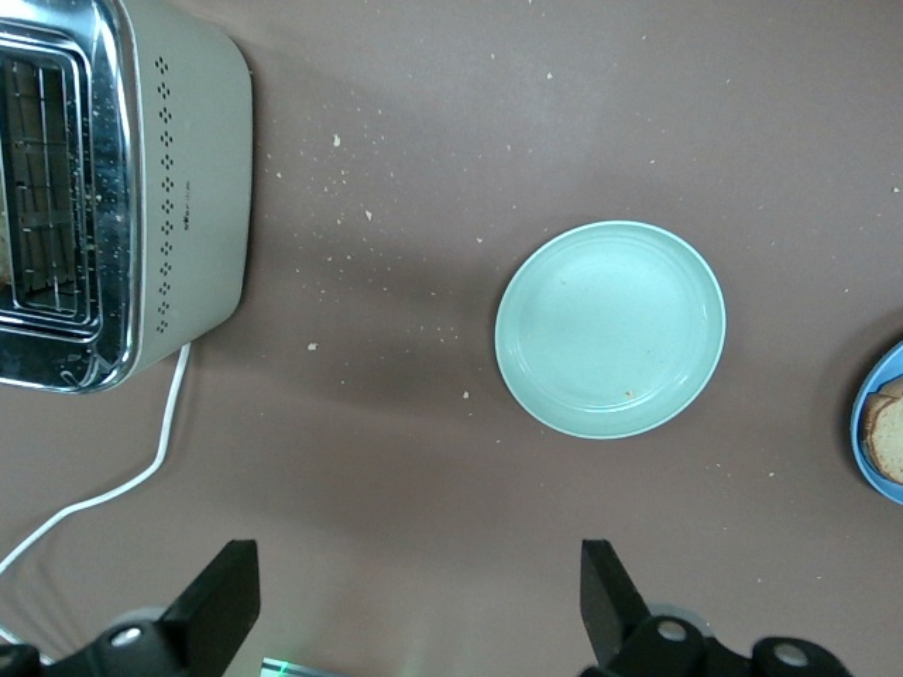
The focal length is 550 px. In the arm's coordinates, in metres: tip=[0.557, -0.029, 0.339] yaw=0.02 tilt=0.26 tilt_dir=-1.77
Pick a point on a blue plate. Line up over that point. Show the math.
Blue plate: at (613, 323)
Spot straight below the gripper: (465, 285)
Offset right in the picture: about 0.132 m
Offset up in the picture: about -0.036 m
Picture right, in the arm's axes = (cos(yaw), sin(yaw)) = (cos(0.02), sin(0.02)) = (1.000, 0.020)
Picture up, in the arm's axes = (-sin(yaw), cos(yaw)) = (-0.020, 1.000)
Move = offset right * picture right + offset up * picture up = 0.132 * (1.000, 0.020) + (-0.036) * (-0.020, 1.000) = (0.133, -0.033) m
Goal = tip + move = (0.557, -0.029) + (0.133, -0.033) = (0.690, -0.062) m
Length of the move = sqrt(0.133^2 + (-0.033)^2) = 0.137 m
Already lined up (within 0.02 m)? 0.137 >= 0.02, so no
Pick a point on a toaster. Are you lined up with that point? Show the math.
Toaster: at (127, 92)
Spot straight below the gripper: (465, 285)
Offset right in the picture: about -0.169 m
Offset up in the picture: about 0.147 m
Picture right, in the arm's axes = (cos(yaw), sin(yaw)) = (cos(0.02), sin(0.02)) = (1.000, 0.020)
Picture up, in the arm's axes = (-sin(yaw), cos(yaw)) = (-0.020, 1.000)
Move = offset right * picture right + offset up * picture up = -0.169 * (1.000, 0.020) + 0.147 * (-0.020, 1.000) = (-0.172, 0.144) m
Goal = tip + move = (0.557, -0.029) + (-0.172, 0.144) = (0.385, 0.115) m
Length of the move = sqrt((-0.172)^2 + 0.144^2) = 0.224 m
Lined up (within 0.02 m)? 0.224 >= 0.02, so no
